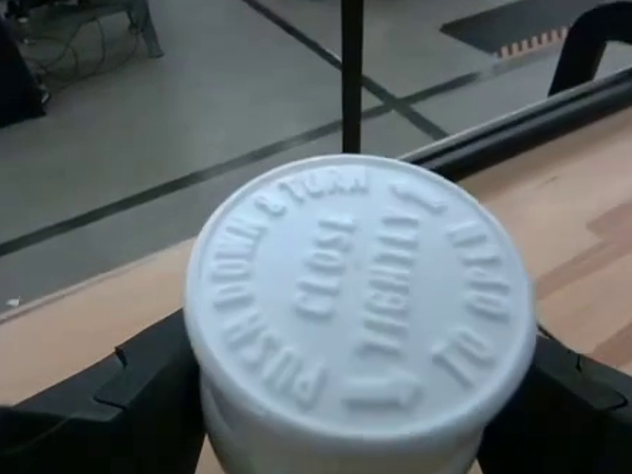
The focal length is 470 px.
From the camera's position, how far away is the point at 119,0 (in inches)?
97.37

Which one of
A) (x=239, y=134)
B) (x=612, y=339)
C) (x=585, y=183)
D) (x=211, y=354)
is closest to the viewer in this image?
(x=211, y=354)

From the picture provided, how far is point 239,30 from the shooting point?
2753mm

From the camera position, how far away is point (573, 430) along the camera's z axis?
6.4 cm

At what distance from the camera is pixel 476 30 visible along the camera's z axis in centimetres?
239.8

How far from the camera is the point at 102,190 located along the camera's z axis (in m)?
1.757

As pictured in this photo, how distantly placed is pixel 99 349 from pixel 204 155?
68.91 inches

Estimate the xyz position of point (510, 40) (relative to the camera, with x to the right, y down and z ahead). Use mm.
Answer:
(944, -954, 2288)

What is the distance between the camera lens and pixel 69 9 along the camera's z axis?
2.391 metres

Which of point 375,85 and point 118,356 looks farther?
point 375,85

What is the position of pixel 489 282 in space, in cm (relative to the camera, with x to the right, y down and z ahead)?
(2.4, 0.6, 6.6)

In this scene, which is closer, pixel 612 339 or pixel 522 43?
pixel 612 339

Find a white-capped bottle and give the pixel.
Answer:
[359,313]

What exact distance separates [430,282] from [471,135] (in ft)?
0.944

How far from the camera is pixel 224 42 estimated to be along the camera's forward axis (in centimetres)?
265.0

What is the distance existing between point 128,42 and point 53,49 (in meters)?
0.408

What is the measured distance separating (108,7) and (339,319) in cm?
292.6

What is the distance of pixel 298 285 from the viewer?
0.066 metres
